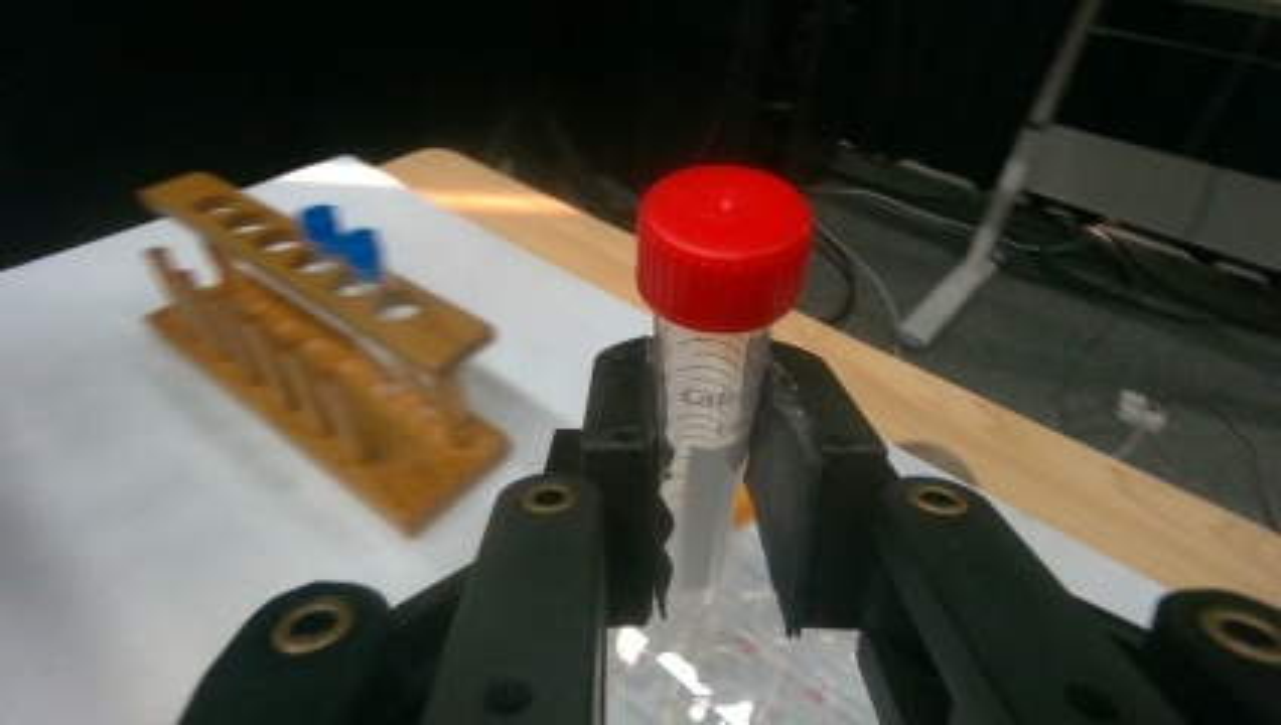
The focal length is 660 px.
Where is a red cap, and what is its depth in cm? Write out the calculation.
Position in the image: (726, 222)
Edges: (638, 249), (808, 249)
Span in the image = 808 - 638 = 170 px
Actual span ≈ 1.8 cm
Distance = focal length * actual span / span in the image = 660 * 1.8 / 170 = 7.0 cm
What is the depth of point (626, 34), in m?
1.43
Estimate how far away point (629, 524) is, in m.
0.08
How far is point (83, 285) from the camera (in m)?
0.44
